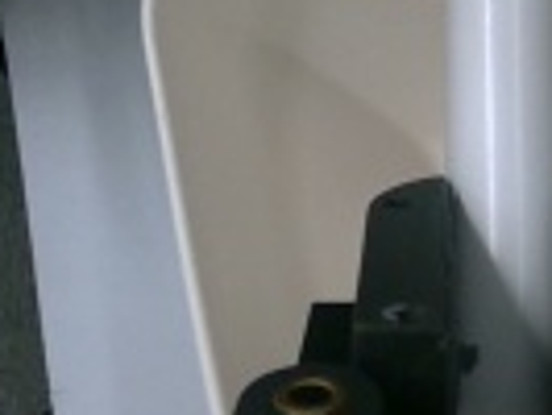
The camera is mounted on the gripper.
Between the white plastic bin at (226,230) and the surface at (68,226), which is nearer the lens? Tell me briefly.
Closer: the white plastic bin at (226,230)
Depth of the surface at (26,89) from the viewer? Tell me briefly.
Looks like 15.1 inches.
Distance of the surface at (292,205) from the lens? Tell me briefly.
Approximately 8.6 inches.
